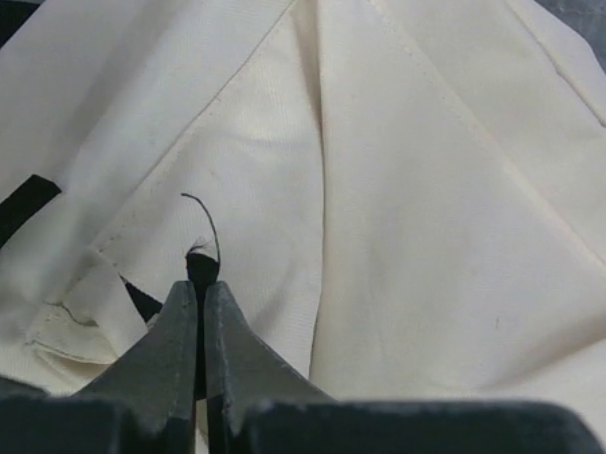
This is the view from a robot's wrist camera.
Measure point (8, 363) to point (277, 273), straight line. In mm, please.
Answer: ~95mm
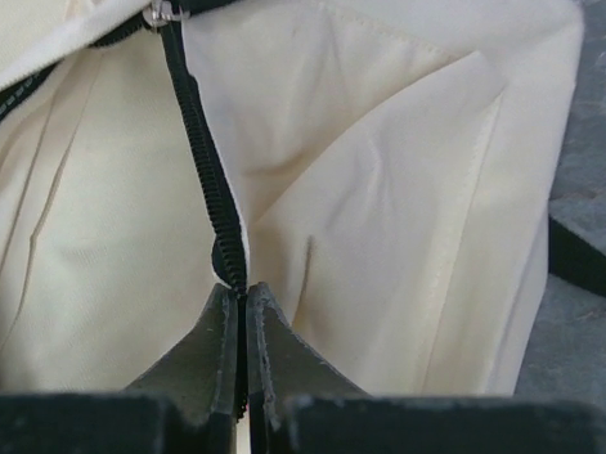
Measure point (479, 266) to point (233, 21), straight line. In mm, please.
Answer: ~143mm
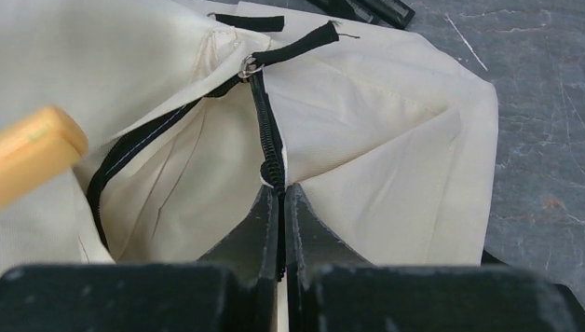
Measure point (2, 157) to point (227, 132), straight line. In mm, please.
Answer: ~123mm
